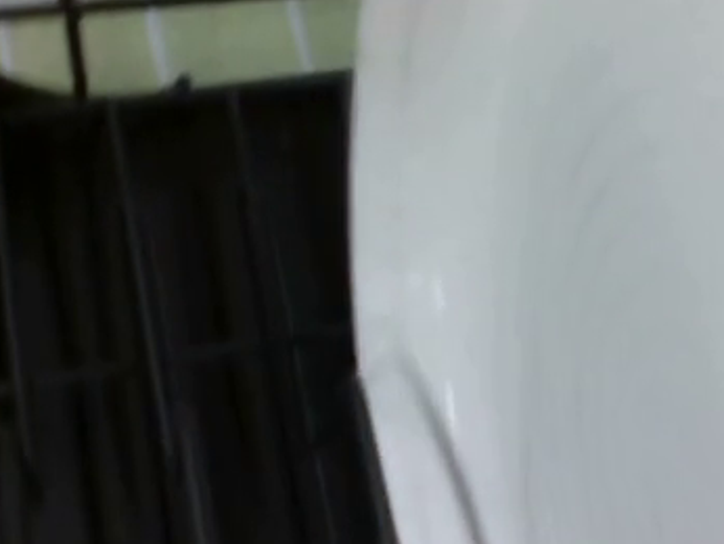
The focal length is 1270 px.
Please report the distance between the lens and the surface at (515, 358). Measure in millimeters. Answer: Maybe 224 mm.
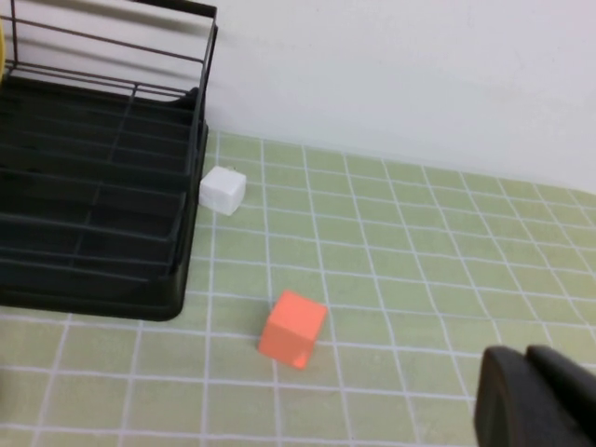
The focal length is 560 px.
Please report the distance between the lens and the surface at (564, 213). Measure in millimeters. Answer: Maybe 764 mm.
